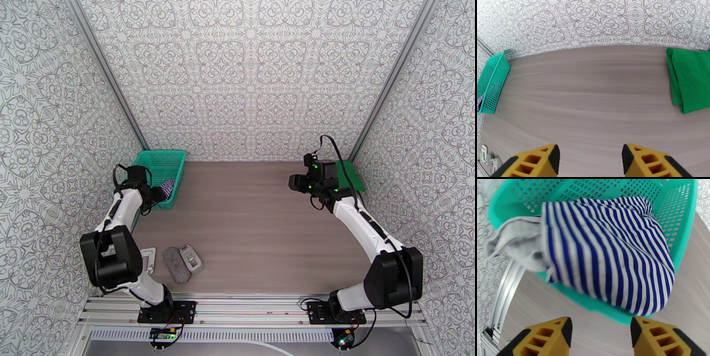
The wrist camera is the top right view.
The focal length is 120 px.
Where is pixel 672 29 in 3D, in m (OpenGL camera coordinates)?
(0.272, 0.204, -0.307)

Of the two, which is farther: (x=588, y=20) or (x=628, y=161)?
(x=588, y=20)

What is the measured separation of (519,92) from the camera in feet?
1.469

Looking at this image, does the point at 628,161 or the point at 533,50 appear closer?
the point at 628,161

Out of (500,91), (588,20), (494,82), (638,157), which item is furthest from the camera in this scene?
(500,91)

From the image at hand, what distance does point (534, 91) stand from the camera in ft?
1.383

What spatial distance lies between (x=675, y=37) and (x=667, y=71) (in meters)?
0.152

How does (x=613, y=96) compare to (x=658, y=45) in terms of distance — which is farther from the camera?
(x=658, y=45)

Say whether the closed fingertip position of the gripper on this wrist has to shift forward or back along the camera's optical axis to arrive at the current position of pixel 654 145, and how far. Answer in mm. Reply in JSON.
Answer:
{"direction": "forward", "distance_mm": 158}

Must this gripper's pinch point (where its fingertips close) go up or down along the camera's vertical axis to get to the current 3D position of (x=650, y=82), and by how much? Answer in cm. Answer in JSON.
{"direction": "up", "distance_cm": 7.1}

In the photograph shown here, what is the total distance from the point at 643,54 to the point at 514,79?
57.0 cm

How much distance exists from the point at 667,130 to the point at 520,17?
24.42 inches

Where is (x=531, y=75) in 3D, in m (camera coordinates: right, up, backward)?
(-0.260, 0.059, -0.467)

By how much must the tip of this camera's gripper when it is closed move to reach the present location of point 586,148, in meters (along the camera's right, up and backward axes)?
(-0.019, -0.102, -0.200)

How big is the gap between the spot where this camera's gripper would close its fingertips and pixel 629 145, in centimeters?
2.7

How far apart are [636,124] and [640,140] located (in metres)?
0.043

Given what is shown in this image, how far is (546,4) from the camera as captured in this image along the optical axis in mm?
304

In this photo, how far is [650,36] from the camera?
0.367 m

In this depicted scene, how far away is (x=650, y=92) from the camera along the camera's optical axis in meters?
0.307

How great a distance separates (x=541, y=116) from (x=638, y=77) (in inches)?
12.66

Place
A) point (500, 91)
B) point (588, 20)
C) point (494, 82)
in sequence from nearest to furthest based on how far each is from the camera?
point (588, 20) < point (494, 82) < point (500, 91)

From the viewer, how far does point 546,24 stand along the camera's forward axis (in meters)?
0.385

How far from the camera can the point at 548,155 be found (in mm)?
69

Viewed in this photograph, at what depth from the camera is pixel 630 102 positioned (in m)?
0.313

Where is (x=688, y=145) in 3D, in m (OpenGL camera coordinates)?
(0.248, -0.145, -0.213)

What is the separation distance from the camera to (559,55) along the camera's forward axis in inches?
18.45

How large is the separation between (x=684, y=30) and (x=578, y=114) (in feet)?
1.486
